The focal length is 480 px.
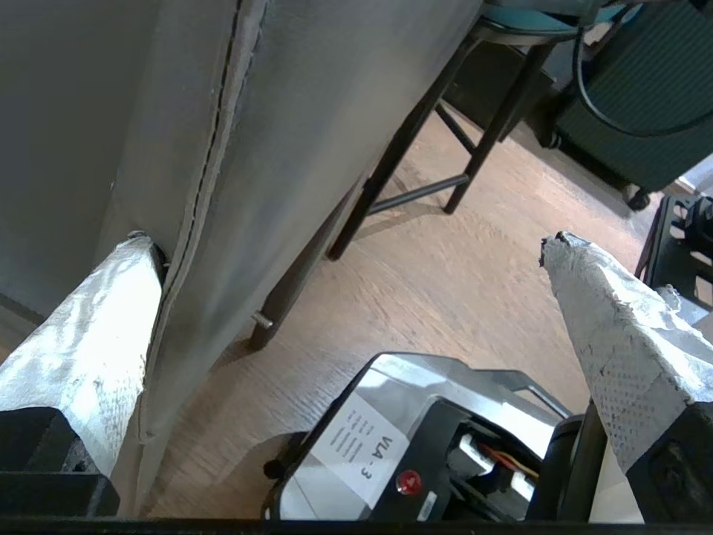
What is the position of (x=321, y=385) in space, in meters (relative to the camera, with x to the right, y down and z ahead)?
(-0.069, 0.226, 0.918)

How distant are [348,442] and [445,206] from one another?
95.6cm

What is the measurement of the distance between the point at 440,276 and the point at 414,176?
1.204 ft

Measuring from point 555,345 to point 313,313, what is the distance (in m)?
0.679

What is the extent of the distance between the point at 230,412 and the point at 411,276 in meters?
0.573

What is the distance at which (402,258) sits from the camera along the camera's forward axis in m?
1.224

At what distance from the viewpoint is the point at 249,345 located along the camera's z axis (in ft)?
2.920

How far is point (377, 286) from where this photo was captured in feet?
3.709

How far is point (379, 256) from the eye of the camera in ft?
3.925

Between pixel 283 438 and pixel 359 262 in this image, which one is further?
pixel 359 262

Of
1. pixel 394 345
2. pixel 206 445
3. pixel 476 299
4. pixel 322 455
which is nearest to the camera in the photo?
pixel 322 455

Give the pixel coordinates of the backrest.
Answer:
[285,149]

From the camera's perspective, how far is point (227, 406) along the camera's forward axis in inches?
31.79

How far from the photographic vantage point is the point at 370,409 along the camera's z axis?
2.080 ft

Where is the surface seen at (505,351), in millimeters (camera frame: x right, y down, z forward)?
(357, 205, 1196)

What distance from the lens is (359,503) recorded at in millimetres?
549

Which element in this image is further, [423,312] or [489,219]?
[489,219]

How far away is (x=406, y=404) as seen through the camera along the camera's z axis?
64.6 cm
